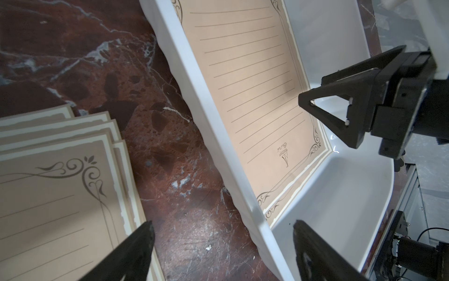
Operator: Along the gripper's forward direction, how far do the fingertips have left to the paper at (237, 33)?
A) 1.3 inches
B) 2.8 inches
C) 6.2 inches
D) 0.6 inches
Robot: C
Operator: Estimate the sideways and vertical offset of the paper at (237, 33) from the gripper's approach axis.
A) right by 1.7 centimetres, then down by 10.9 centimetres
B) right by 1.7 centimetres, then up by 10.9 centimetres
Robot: B
